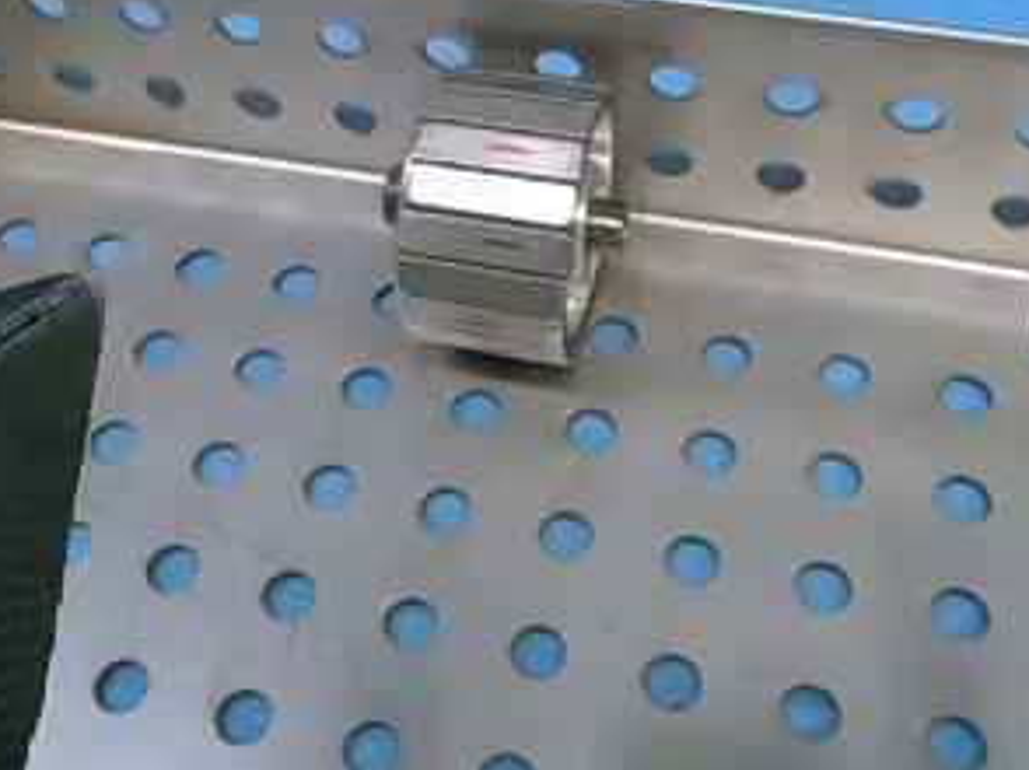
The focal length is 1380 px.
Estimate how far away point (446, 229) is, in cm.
15.5
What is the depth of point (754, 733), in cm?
14.5
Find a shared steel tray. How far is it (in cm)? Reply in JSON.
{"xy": [673, 677], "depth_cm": 15.1}
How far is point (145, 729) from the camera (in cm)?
15.0
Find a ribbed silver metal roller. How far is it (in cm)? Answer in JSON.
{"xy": [502, 204], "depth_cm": 15.3}
